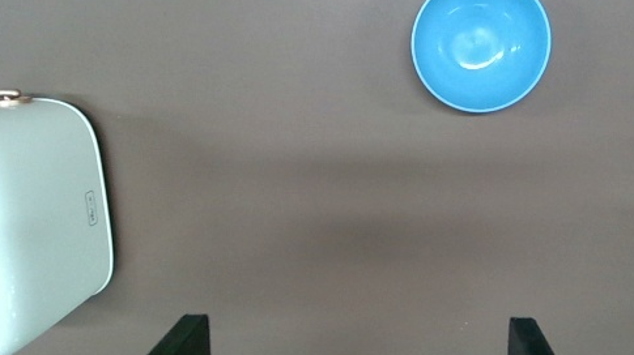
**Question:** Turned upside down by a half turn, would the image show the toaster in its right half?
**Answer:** yes

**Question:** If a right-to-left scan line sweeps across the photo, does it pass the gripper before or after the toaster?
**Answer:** before

